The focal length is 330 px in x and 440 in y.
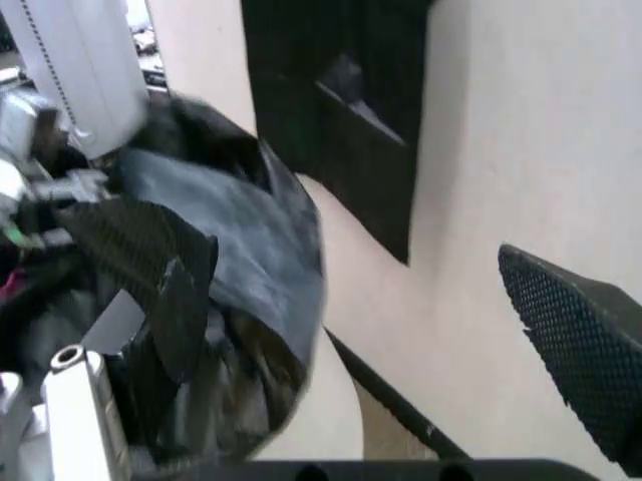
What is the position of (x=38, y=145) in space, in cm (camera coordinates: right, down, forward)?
(-24.6, -6.3, 28.2)

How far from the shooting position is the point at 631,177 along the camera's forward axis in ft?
0.875

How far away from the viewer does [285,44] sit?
1.392ft

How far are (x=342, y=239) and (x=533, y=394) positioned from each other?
12.46 inches

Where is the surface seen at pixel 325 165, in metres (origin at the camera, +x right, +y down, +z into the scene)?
(0.011, -0.084, 0.482)

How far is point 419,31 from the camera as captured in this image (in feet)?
0.912

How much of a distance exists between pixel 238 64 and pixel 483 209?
44.8 centimetres

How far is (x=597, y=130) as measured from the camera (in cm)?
27.1

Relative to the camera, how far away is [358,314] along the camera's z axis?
0.615m

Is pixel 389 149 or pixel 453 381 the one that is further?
pixel 453 381

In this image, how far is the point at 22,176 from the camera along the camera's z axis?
0.895 feet

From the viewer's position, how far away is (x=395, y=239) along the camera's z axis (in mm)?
396

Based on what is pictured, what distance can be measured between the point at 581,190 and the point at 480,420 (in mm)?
312

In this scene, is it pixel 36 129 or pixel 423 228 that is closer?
pixel 36 129

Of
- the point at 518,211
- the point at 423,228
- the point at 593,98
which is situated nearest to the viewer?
the point at 593,98

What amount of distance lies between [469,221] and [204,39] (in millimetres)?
547

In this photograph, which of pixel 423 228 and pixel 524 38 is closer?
pixel 524 38

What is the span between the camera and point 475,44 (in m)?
0.313

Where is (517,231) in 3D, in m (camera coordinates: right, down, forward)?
(0.215, -0.008, 0.349)

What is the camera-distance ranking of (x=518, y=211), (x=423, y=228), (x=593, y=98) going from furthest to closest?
(x=423, y=228)
(x=518, y=211)
(x=593, y=98)

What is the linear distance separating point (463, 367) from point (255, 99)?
43.3 cm

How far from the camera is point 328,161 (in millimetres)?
473

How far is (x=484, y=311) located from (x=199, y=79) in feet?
2.103
